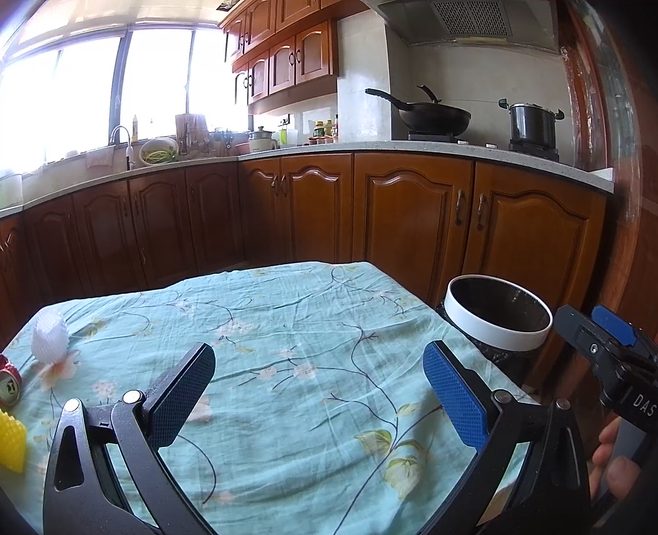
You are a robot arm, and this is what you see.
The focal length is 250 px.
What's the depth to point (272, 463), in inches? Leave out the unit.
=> 6.3
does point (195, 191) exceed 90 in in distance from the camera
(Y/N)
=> N
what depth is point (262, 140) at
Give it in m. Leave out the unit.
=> 1.596
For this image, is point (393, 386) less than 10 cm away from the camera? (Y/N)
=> N
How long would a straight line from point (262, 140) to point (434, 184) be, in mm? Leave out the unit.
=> 1330
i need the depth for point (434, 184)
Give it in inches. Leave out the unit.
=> 28.0
